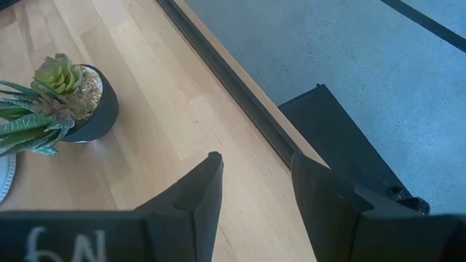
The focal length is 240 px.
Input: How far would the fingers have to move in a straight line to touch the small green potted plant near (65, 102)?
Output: Around 0.247 meters to the small green potted plant near (65, 102).
